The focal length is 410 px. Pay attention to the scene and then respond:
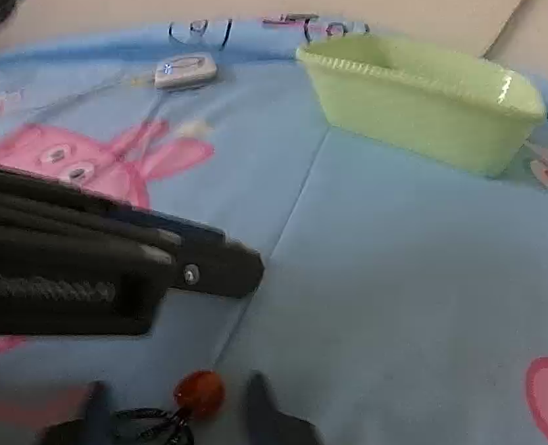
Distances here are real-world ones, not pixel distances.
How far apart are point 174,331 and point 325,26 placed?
0.376 meters

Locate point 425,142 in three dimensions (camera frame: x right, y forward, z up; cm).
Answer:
(10.1, 25.0, 5.4)

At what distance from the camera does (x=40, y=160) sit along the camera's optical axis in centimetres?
25.8

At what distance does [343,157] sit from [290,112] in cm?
7.7

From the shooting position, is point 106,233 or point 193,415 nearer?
point 106,233

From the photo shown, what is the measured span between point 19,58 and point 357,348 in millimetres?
660

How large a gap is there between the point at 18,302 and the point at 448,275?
0.542 feet

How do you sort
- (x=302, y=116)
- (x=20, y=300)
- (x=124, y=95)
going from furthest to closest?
(x=124, y=95)
(x=302, y=116)
(x=20, y=300)

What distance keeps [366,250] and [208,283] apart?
8.3cm

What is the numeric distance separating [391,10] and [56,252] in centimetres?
45.0

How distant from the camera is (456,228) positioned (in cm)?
19.6

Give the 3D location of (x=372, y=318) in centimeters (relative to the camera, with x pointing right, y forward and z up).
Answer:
(3.8, 14.8, -3.5)

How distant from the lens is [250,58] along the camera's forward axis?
16.85 inches

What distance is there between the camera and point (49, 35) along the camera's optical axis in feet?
1.689

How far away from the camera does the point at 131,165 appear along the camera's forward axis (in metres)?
0.241

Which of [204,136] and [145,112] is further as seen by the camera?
[145,112]

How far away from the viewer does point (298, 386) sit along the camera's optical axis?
124mm

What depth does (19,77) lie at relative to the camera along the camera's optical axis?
0.484m

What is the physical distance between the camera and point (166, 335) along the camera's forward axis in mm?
139

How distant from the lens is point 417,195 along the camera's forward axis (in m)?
0.218

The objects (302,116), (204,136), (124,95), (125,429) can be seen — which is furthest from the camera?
(124,95)

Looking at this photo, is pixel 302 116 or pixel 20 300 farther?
pixel 302 116

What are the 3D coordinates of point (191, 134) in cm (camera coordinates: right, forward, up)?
(-5.5, 27.4, 6.2)
